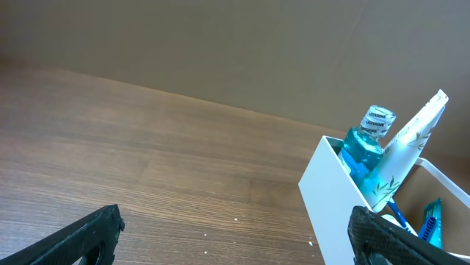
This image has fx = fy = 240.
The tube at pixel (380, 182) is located twelve inches from the end effector's fingertips.
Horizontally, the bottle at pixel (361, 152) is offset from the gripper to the right.
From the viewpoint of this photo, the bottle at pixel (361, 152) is twelve inches away.
